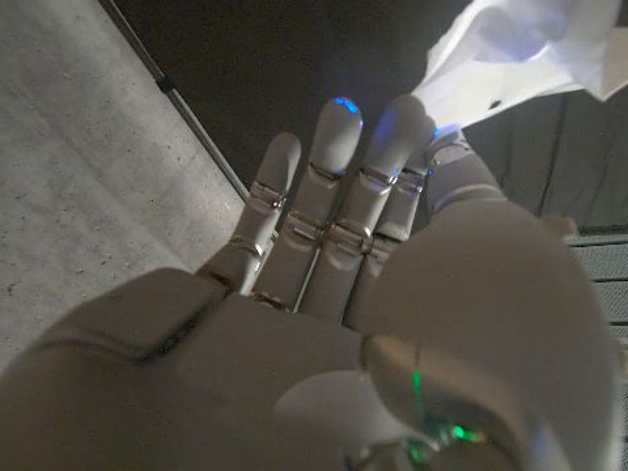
Query: i need the depth for pixel (x=140, y=155)
Tell me briefly.
Result: Roughly 27.1 inches.
Query: I'm wondering how far pixel (x=11, y=20) is from pixel (x=238, y=20). Answer in a sentence.
Result: I'd say 13.3 inches.
Query: Camera-to-pixel (x=238, y=20) range? Tell me briefly.
Result: Somewhere near 21.2 inches.
Query: Please compute the straight-line distance between pixel (x=624, y=173) and pixel (x=140, y=155). Answer in a sentence.
Result: The distance is about 40.4 inches.
Query: Camera-to-pixel (x=571, y=100) range? Tell me briefly.
Result: 18.9 inches.
Query: what is distance between pixel (x=571, y=100) and pixel (x=29, y=94)
Tell me briefly.
Result: Somewhere around 35.7 inches.
